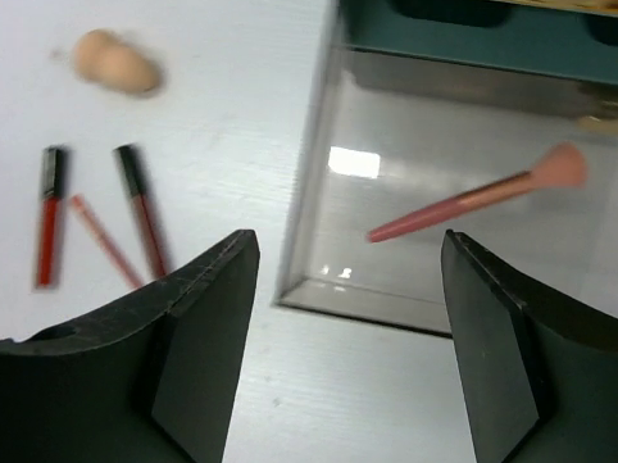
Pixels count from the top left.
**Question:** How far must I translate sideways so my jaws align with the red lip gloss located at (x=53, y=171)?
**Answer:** 21.3 cm left

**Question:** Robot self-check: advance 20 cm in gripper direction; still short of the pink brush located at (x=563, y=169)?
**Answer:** No

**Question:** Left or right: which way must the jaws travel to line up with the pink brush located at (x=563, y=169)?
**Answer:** Right

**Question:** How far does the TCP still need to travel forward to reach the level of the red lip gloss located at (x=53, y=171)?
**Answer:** Roughly 15.2 cm

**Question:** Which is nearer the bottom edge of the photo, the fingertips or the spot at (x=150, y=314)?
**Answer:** The spot at (x=150, y=314)

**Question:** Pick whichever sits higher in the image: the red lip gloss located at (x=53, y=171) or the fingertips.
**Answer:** The red lip gloss located at (x=53, y=171)

